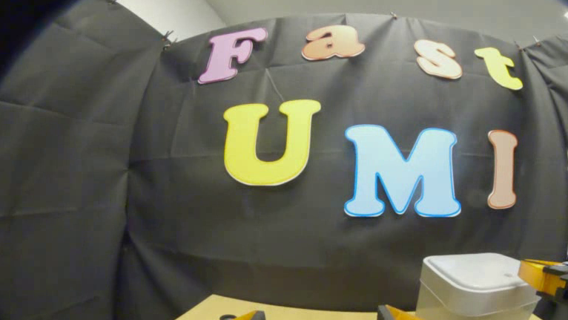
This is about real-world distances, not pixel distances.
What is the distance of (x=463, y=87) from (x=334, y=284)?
106.3cm

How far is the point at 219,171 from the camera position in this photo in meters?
0.91

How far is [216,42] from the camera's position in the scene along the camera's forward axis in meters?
1.10

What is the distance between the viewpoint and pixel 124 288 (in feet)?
2.83

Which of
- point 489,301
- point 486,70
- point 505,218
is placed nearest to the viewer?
point 489,301

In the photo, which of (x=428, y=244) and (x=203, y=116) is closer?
(x=428, y=244)

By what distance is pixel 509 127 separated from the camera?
68.4 cm

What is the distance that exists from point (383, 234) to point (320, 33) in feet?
3.38

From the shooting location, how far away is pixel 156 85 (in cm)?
112.1

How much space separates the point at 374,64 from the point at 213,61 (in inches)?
29.02

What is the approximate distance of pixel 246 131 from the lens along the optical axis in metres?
0.92

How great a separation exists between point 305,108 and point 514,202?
92.1 cm

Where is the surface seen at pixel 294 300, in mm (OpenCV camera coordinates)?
(25, 579, 731)

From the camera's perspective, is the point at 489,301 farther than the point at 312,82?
No

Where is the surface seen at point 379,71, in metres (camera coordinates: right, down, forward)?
(0.365, -0.431, 0.863)

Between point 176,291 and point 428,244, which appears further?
point 176,291

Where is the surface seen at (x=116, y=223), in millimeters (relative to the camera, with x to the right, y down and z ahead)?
(-826, 278, 904)

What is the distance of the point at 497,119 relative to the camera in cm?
70.3

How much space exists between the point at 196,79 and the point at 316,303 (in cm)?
123.1

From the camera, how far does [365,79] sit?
34.08 inches

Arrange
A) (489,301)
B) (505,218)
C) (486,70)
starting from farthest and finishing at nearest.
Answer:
1. (486,70)
2. (505,218)
3. (489,301)

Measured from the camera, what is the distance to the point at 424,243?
25.34 inches

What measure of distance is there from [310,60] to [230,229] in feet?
2.77
